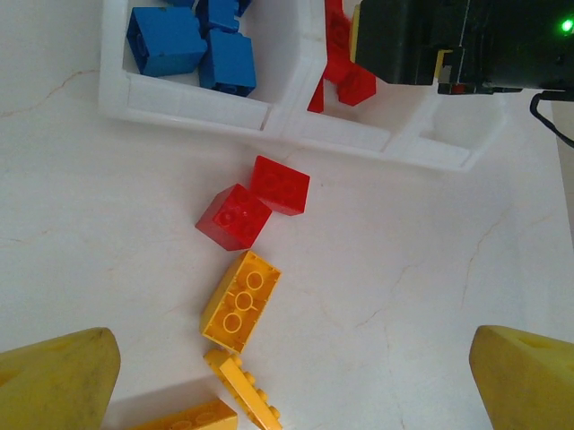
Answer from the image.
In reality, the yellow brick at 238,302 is 0.035 m wide.
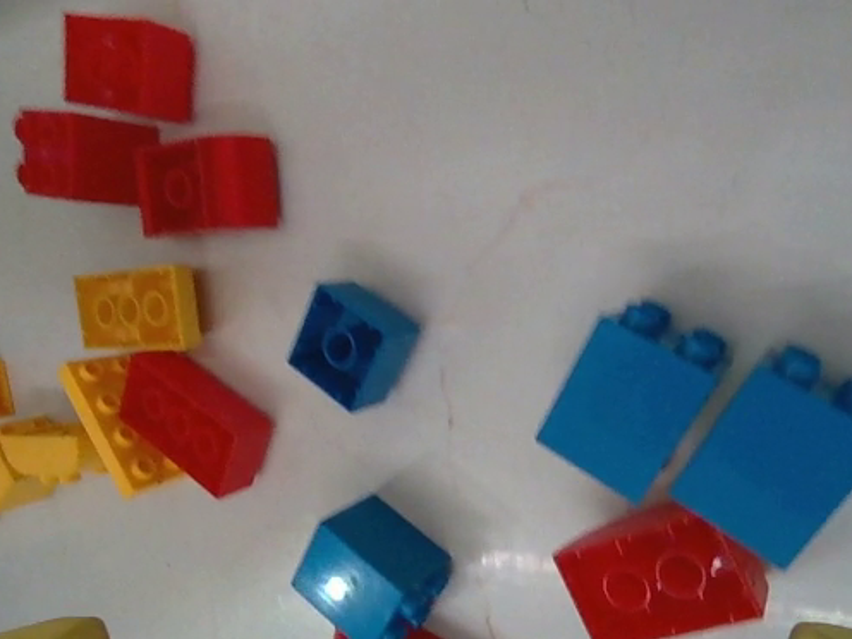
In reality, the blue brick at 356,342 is 0.036 m wide.
